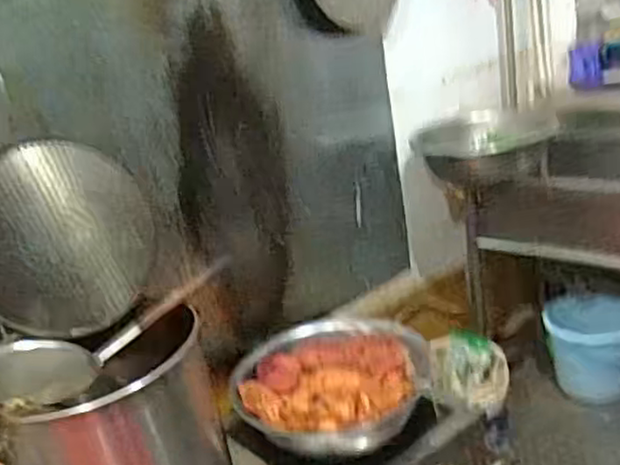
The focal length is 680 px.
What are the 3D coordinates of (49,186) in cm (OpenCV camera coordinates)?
(-59.6, -10.4, 154.0)

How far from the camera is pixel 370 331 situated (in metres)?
1.94

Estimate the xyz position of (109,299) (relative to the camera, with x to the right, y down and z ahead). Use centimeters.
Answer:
(-48.8, 16.3, 162.7)

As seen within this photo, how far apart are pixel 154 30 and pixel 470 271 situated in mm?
1248

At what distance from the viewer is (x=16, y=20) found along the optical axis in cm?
147.0

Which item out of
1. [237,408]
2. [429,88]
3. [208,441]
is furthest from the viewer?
[429,88]

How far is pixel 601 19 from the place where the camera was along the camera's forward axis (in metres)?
2.12

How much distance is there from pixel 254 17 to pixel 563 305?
129.9 centimetres

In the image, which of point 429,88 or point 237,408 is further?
point 429,88

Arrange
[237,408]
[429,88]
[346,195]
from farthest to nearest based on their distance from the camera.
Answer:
[429,88], [346,195], [237,408]

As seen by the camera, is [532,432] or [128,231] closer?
[128,231]

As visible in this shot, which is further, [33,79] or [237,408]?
[237,408]

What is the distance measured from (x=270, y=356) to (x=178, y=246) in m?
0.41

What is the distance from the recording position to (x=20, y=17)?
4.836ft

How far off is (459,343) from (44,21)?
1.42 m

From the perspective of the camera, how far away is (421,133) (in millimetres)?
2099

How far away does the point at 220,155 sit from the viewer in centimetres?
186.4

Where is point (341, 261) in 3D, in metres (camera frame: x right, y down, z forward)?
(0.097, 0.093, 2.181)

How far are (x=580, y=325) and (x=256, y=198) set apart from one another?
1087mm

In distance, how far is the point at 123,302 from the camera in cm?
163.6

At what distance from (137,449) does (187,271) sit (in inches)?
23.28

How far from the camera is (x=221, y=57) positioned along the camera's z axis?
5.863 ft

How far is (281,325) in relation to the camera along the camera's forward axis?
2.05 meters
